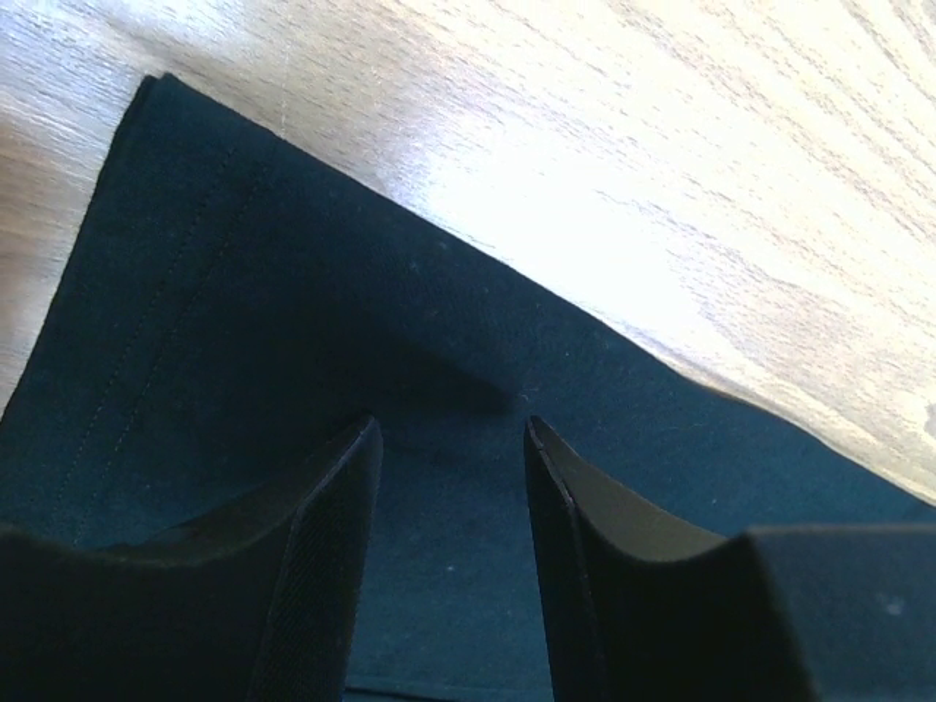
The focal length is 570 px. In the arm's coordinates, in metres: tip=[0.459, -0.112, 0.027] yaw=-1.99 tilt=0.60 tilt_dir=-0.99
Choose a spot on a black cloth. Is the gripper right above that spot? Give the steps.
Black cloth: at (249, 299)
Where the gripper would land: (437, 416)
Error right in the picture ≈ -0.043 m
Error up in the picture ≈ 0.037 m
Picture right, in the arm's axes = (cos(yaw), sin(yaw)) = (cos(-1.99), sin(-1.99)) = (-0.407, -0.913)
Picture up, in the arm's axes = (-sin(yaw), cos(yaw)) = (0.913, -0.407)
Move = error right · picture right + error up · picture up = -0.043 · (-0.407, -0.913) + 0.037 · (0.913, -0.407) = (0.051, 0.024) m
Goal = tip + move = (0.459, -0.112) + (0.051, 0.024) = (0.510, -0.088) m
Distance to move = √(0.051² + 0.024²) = 0.056 m
Lined up (within 0.02 m)? 0.056 ≥ 0.02, so no
